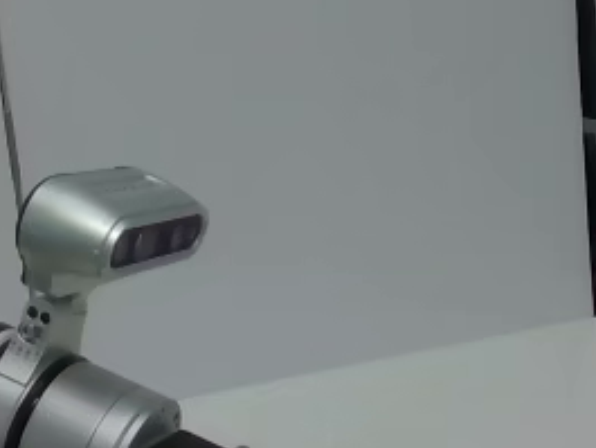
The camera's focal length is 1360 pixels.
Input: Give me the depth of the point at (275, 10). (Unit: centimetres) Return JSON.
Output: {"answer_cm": 88.0}
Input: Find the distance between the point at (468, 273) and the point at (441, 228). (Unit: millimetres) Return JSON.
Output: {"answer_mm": 41}
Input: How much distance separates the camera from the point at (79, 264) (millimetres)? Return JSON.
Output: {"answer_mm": 531}
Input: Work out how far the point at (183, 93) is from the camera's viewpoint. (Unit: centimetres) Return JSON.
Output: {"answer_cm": 87.1}
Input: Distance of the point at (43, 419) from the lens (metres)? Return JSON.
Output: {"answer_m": 0.540}
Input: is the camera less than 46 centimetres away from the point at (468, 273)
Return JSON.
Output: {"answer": false}
